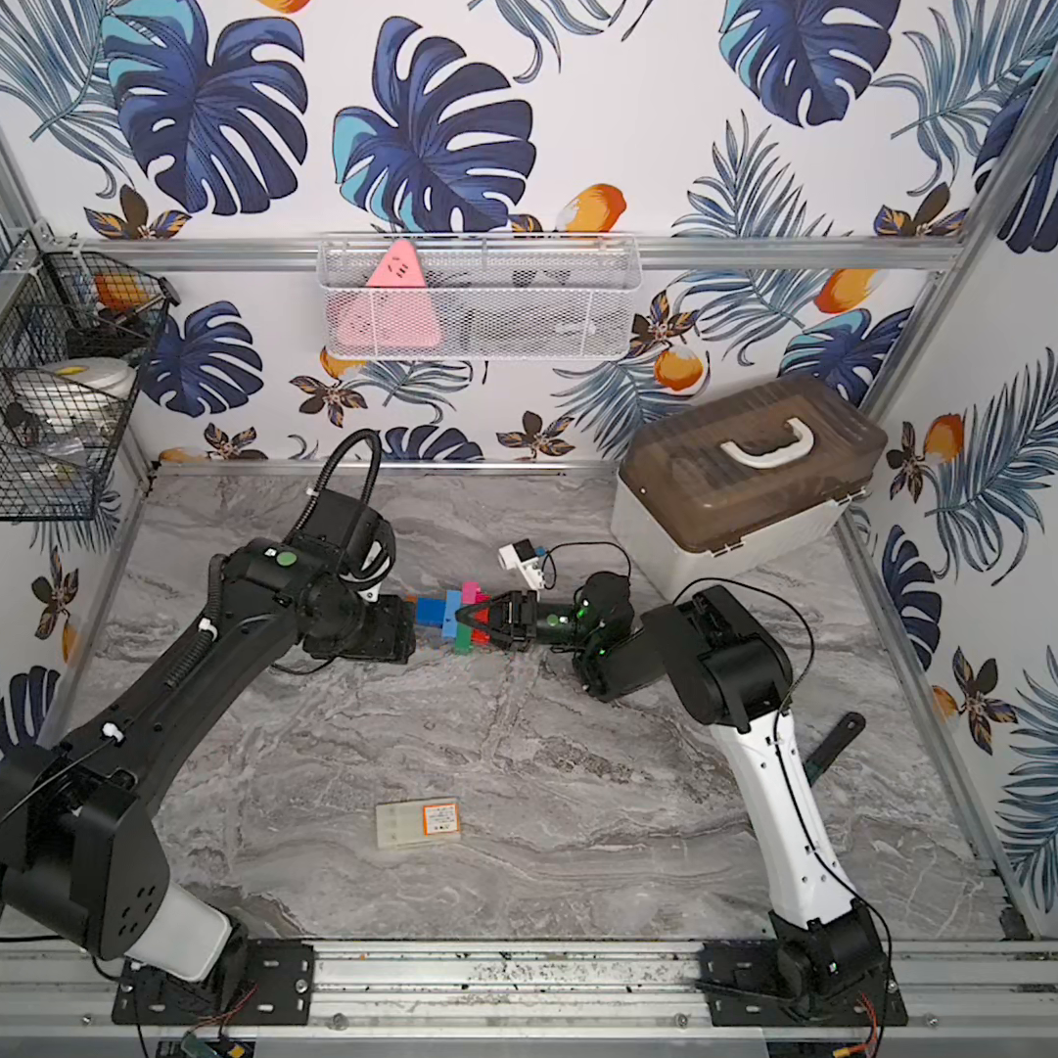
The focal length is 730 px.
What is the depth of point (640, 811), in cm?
87.9
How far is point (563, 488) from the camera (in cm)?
121.8
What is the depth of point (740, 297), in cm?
102.0
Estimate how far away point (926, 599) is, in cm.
105.3
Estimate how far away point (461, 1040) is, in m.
0.735
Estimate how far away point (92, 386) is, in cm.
81.9
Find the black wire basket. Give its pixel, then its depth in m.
(24, 415), 0.852 m
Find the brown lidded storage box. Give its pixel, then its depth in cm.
(790, 449), 96.7 cm
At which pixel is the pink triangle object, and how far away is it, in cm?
(394, 309), 91.9 cm
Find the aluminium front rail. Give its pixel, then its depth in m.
(956, 988), 0.774 m
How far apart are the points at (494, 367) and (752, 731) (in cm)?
67.2
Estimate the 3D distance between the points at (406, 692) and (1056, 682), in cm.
75.4
